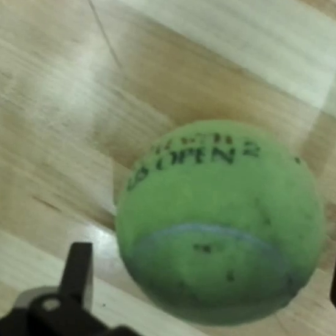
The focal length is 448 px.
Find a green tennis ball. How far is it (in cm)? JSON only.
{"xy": [219, 221], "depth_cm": 11.6}
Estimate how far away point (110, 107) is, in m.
0.175
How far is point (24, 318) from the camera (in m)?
0.114
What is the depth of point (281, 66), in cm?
16.0
